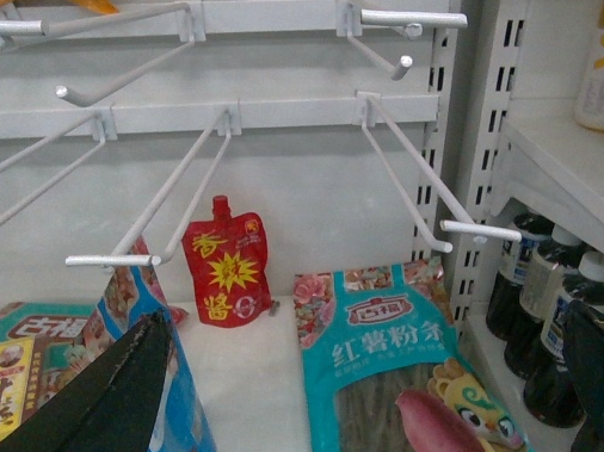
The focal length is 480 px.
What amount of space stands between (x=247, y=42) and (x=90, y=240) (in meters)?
0.313

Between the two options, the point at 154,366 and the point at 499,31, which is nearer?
the point at 154,366

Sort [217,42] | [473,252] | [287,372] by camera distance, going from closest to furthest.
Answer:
[217,42]
[287,372]
[473,252]

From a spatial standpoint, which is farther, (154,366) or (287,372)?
(287,372)

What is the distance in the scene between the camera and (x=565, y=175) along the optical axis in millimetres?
421

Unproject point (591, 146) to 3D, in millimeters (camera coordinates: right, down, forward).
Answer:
(288, -80, 465)

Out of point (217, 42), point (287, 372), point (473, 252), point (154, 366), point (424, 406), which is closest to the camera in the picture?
point (154, 366)

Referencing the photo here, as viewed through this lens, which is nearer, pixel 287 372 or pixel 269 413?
pixel 269 413

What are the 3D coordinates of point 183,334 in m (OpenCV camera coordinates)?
(-0.147, 0.135, 0.601)

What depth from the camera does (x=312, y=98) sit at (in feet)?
1.666

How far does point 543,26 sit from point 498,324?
37.7 cm

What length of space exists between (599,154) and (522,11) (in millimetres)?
174

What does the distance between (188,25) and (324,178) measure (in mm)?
228

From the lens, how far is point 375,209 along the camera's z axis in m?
0.610

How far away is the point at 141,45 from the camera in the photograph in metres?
0.485

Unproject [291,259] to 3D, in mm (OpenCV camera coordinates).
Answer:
(-13, 44, 636)

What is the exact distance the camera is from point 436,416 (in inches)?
16.76

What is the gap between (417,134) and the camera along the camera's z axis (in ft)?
1.832

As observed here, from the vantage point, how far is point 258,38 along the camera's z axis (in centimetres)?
48.6

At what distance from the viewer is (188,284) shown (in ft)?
2.060

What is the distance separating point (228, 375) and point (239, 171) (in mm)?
233

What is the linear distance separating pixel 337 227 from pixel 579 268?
28.0 centimetres

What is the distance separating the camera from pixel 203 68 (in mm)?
498
